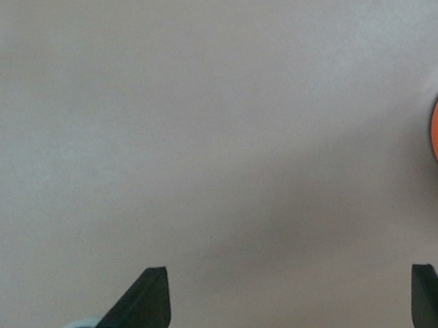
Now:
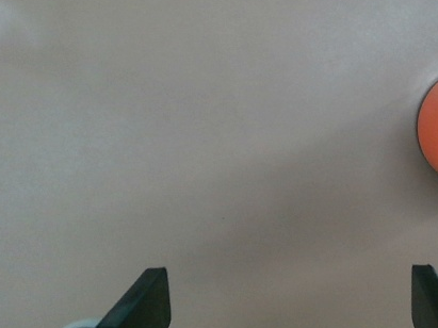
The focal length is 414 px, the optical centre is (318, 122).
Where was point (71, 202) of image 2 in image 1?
[40, 222]
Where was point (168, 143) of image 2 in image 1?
[147, 154]
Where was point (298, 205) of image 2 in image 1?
[296, 222]
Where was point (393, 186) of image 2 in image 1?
[404, 200]
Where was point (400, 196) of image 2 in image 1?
[412, 211]
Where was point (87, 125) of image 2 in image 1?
[56, 134]
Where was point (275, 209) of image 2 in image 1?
[269, 227]
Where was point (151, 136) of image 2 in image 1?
[128, 147]
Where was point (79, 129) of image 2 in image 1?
[47, 139]
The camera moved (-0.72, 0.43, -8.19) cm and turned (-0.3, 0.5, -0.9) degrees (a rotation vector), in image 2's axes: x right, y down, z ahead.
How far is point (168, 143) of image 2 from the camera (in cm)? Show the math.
Match in image 1: (147, 154)
Lens distortion: small
Without the rotation = (147, 154) rotated by (0.3, -0.5, 0.9) degrees = (142, 149)
Disparity in x = 142 - 168 = -26 px
Pixels from centre = 142 - 318 = -176 px
Depth = (focal length * move right - pixels from centre * move ahead) / disparity = (414 * (-0.72) - (-176) * (-8.19)) / (-26) = (-298.08 - 1441.44) / (-26) = -1739.52 / (-26) = 66.9 cm
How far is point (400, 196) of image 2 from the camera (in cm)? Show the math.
Match in image 1: (412, 211)
Lens distortion: small
Without the rotation = (412, 211) rotated by (0.3, -0.5, 0.9) degrees = (407, 210)
Disparity in y = 210 - 196 = 14 px
Pixels from centre = 210 - 122 = 88 px
Depth = (focal length * move down - pixels from centre * move ahead) / disparity = (414 * 0.43 - 88 * (-8.19)) / 14 = (178.02 - (-720.72)) / 14 = 898.74 / 14 = 64.2 cm
